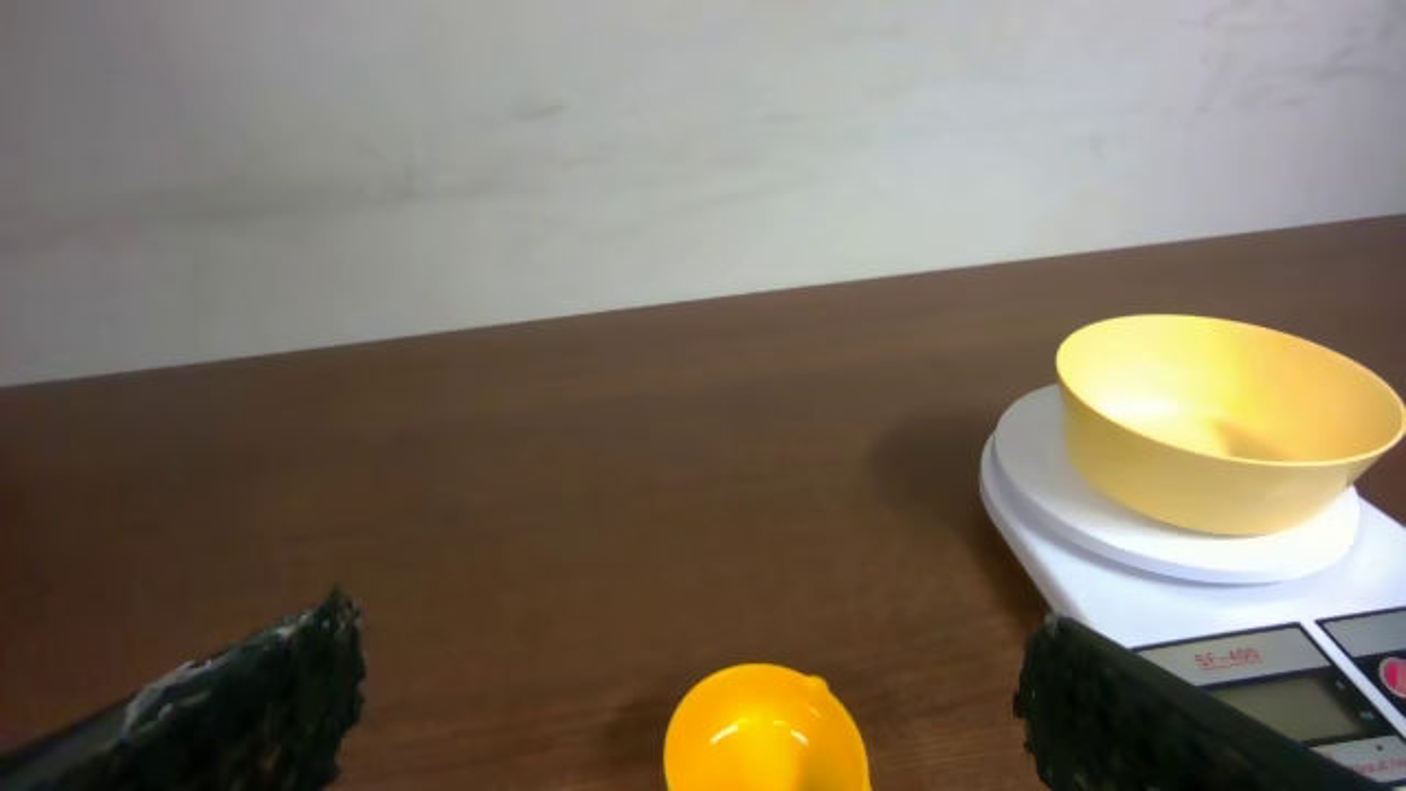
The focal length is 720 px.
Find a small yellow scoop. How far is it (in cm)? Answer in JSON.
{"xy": [765, 737], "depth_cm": 24.2}
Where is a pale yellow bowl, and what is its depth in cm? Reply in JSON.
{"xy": [1226, 418], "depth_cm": 33.1}
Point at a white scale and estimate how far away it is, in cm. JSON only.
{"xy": [1220, 616], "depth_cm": 26.4}
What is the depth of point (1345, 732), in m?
0.229
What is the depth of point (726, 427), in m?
0.449
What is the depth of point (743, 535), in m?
0.362
